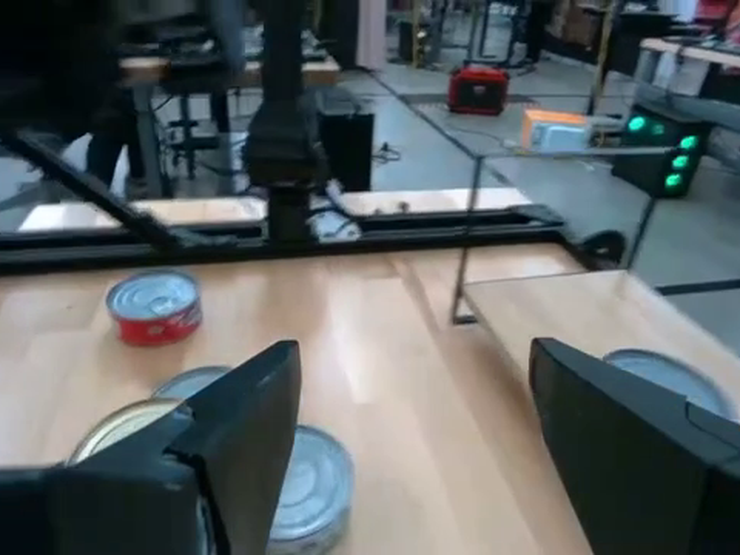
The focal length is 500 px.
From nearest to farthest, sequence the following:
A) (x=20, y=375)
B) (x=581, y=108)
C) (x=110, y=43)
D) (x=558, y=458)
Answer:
(x=558, y=458), (x=110, y=43), (x=20, y=375), (x=581, y=108)

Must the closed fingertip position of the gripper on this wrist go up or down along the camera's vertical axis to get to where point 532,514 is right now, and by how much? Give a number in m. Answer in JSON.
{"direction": "down", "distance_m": 0.143}

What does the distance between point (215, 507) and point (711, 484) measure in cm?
5.9

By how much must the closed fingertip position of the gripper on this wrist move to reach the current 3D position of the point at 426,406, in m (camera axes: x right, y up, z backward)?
(0.037, -0.090, -0.311)

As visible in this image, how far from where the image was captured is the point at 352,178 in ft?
9.081

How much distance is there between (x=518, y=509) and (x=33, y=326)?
466 millimetres

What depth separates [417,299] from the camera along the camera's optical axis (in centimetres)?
55.3

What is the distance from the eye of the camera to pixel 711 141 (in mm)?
3263

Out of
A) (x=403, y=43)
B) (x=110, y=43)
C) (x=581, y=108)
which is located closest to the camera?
(x=110, y=43)

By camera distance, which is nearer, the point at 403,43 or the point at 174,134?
the point at 174,134

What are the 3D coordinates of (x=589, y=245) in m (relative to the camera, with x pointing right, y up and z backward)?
(0.288, 0.041, -0.655)

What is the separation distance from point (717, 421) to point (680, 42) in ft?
12.786

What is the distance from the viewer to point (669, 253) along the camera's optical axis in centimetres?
246.6

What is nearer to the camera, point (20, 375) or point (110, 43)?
point (110, 43)

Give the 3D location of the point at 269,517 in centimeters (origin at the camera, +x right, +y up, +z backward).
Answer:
(-1.7, -4.0, -8.3)

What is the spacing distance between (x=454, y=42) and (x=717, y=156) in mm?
2823

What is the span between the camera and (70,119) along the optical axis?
155 mm

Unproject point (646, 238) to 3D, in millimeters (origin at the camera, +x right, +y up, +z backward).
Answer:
(1438, 204, -2594)

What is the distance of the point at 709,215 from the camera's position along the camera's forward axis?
2.909 metres

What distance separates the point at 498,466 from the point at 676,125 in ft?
10.782

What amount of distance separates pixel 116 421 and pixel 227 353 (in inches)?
6.61

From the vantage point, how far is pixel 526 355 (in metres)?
0.413

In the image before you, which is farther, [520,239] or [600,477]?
[520,239]

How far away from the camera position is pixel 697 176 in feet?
11.360

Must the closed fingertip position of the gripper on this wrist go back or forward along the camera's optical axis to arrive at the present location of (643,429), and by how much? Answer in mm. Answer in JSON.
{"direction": "back", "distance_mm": 40}

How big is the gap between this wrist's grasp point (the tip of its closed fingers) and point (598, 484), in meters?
0.042

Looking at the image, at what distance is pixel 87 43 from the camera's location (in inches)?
5.92
